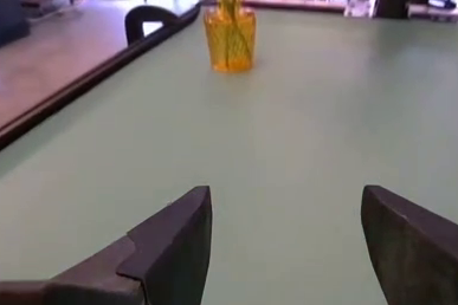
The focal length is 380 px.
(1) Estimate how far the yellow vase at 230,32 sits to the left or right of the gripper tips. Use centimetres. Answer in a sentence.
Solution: The lateral offset of the yellow vase at 230,32 from the gripper fingertips is 4.0 centimetres to the left.
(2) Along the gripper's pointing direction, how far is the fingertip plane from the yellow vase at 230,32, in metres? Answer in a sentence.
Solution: The forward distance from the fingertips along the gripper's pointing direction to the yellow vase at 230,32 is 0.424 metres.
